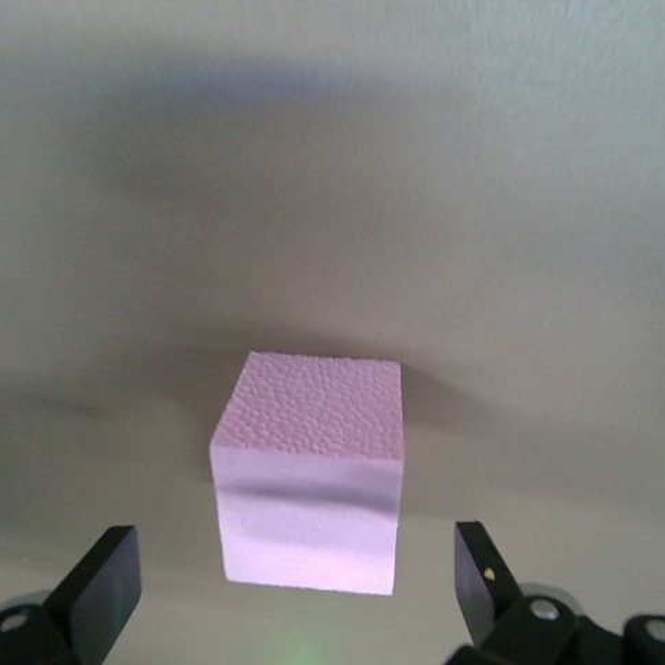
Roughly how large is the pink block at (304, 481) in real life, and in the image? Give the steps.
Physical size ≈ 7.9 cm
Opposite edges: (298, 587), (313, 357)
Size in pixels = √((313 − 298)² + (587 − 357)²) = 230 px
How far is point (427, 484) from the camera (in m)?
0.232
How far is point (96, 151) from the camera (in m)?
0.177
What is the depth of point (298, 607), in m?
0.278
